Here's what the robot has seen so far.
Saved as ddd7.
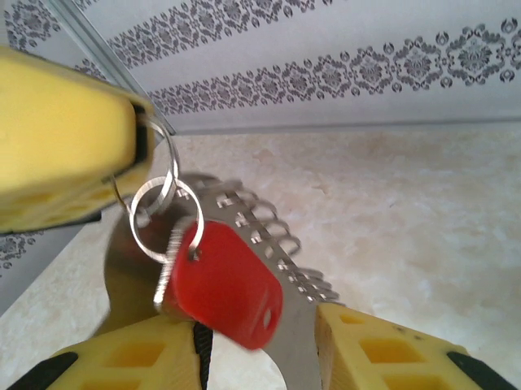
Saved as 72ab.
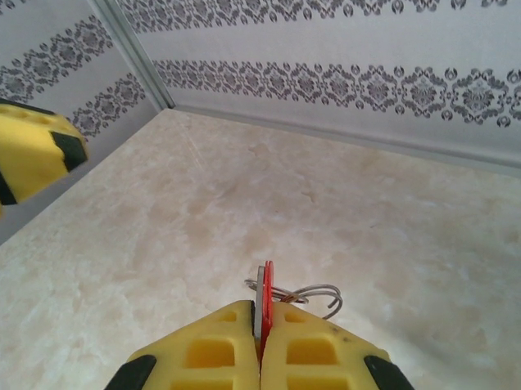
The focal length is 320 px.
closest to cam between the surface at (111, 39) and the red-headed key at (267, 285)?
the red-headed key at (267, 285)
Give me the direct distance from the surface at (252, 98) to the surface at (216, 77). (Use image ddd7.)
7.8cm
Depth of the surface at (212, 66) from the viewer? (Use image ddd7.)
58.5cm
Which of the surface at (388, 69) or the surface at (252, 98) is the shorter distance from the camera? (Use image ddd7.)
the surface at (388, 69)
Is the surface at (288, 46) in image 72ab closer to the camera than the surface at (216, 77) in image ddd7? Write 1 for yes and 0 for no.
1
